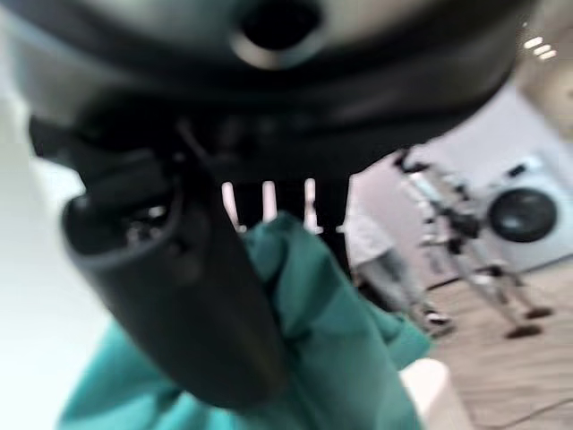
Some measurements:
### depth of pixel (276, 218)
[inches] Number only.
3.8

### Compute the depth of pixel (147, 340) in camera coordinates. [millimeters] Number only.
67

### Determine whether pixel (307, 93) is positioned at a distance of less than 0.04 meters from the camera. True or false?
false

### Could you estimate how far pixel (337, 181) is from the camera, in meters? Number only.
0.106

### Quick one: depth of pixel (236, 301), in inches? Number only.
2.8

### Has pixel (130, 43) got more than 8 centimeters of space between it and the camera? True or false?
false

